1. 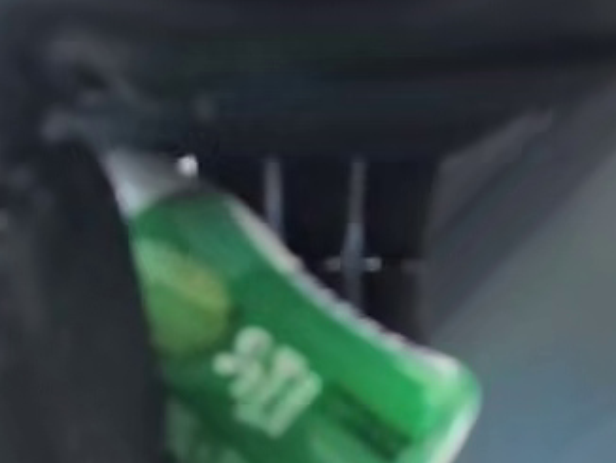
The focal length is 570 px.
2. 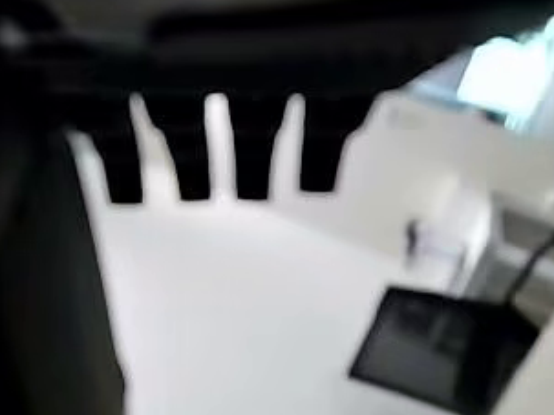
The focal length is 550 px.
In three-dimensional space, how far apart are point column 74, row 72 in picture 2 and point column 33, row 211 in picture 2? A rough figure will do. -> Going straight from point column 74, row 72 in picture 2 to point column 33, row 211 in picture 2 covers 18mm.
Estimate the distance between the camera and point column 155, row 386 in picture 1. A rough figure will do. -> The distance between the lens and point column 155, row 386 in picture 1 is 73mm.
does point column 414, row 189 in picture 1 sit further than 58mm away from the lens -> yes
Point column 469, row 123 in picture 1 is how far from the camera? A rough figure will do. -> The camera sees point column 469, row 123 in picture 1 at a depth of 63mm.
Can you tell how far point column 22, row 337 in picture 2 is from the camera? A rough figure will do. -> The camera sees point column 22, row 337 in picture 2 at a depth of 58mm.
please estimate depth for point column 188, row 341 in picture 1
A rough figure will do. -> The distance between the lens and point column 188, row 341 in picture 1 is 83mm.
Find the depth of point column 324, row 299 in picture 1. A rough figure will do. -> The depth of point column 324, row 299 in picture 1 is 86mm.
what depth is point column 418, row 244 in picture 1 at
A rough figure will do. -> Relative to the camera, point column 418, row 244 in picture 1 sits at a depth of 127mm.
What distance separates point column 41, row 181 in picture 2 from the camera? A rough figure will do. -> The camera sees point column 41, row 181 in picture 2 at a depth of 62mm.
